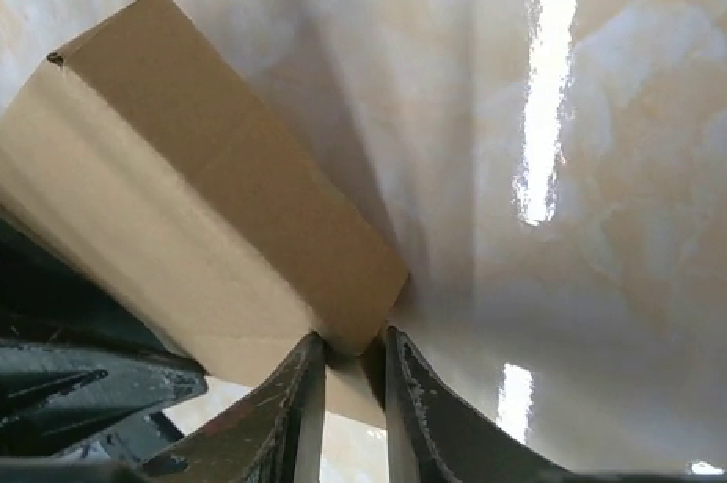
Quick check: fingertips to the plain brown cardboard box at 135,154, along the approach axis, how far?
The plain brown cardboard box at 135,154: 0.018 m.

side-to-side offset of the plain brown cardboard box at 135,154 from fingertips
I'd say 0.045 m to the left.

